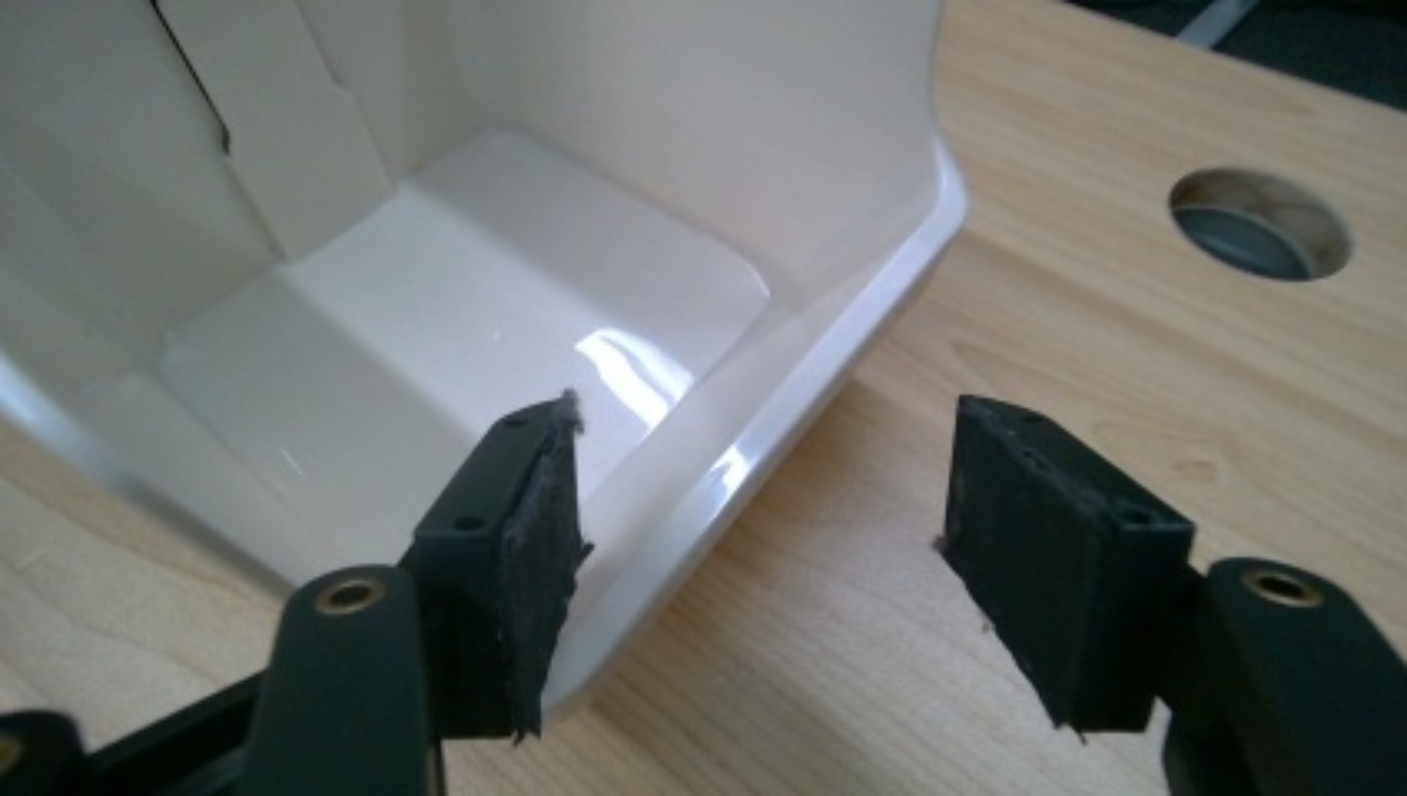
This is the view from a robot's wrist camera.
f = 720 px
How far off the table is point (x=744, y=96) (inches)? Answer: It's 1.9 in up.
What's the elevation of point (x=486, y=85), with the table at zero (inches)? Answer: Its height is 0.8 in.
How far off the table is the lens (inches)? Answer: It's 6.0 in up.
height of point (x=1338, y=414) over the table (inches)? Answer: It's 0.0 in up.
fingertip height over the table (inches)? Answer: The tips are 2.2 in up.
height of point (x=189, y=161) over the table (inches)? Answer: It's 1.5 in up.
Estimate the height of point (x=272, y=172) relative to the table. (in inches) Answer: It's 1.1 in up.
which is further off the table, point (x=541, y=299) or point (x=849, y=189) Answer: Point (x=849, y=189) is higher.
